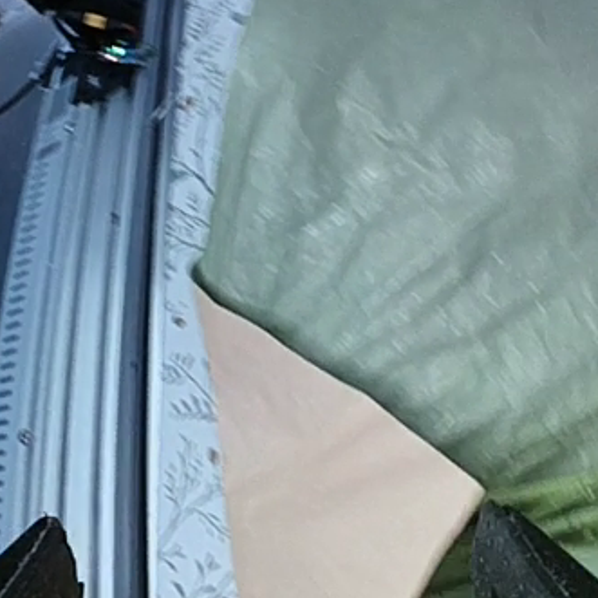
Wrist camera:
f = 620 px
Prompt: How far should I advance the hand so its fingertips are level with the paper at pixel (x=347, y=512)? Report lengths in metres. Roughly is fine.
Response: It's 0.09 m.

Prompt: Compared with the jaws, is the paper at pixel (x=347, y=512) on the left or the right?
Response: I'm going with right.

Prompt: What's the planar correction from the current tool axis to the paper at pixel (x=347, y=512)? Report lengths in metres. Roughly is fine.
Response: You'd move 0.03 m to the right and 0.11 m down.

